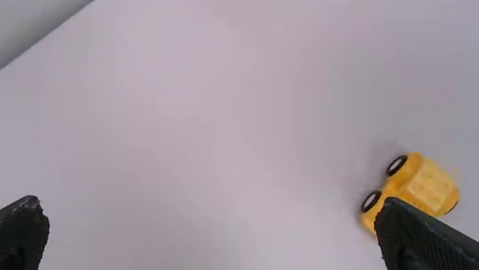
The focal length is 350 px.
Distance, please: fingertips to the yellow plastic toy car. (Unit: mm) Roughly 310 mm
